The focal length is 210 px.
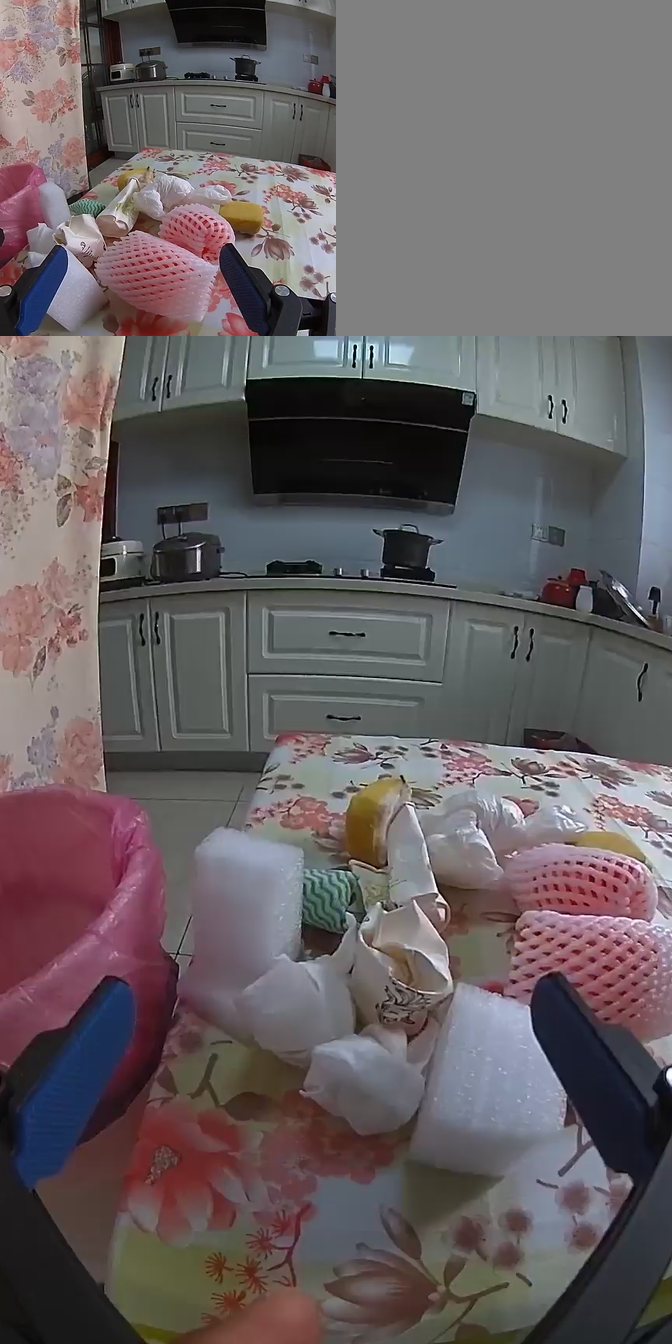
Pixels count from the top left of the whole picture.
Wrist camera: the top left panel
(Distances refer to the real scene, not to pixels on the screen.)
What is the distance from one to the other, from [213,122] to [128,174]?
1.469 m

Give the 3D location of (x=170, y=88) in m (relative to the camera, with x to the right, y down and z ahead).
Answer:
(0.035, -0.675, 1.716)

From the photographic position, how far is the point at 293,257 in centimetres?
23.7

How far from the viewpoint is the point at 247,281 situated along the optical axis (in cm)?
7.6

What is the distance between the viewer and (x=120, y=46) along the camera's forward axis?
7.246 feet

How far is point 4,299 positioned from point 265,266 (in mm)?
273

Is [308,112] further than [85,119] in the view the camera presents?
No

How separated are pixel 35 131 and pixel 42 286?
639 millimetres

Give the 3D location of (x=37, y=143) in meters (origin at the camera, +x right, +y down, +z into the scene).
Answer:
(-0.411, -0.089, 0.580)

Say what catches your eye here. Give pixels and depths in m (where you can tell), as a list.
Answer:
- pink net (157, 281)
- green striped cloth (85, 207): 0.314 m
- foam block (74, 295): 0.157 m
- yellow sponge (242, 217): 0.278 m

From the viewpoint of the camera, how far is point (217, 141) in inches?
69.19

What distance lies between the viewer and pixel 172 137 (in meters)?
1.893

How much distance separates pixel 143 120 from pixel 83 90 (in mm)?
787

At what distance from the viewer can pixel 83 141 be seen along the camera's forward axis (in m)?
0.781

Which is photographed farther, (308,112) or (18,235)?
(308,112)

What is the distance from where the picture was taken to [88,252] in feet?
0.729

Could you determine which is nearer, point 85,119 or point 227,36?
point 227,36

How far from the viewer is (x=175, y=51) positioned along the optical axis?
2039mm
